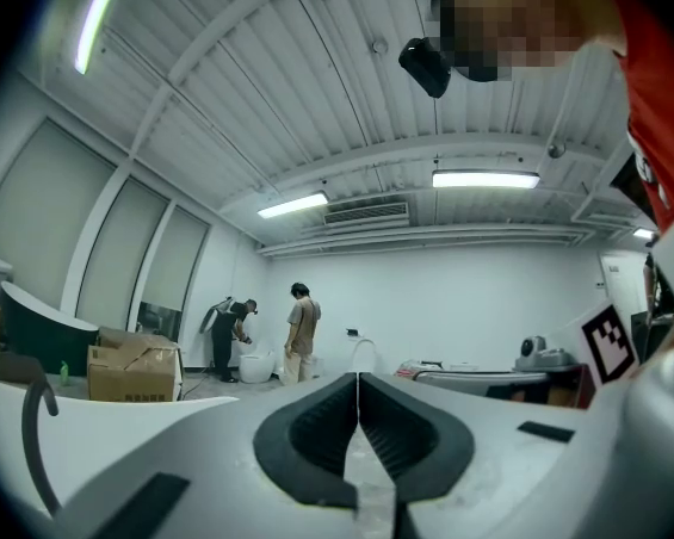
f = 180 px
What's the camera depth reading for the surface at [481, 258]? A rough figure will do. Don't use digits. Eight feet
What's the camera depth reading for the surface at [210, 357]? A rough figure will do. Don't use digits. Nine feet
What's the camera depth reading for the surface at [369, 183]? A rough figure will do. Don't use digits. Eight feet
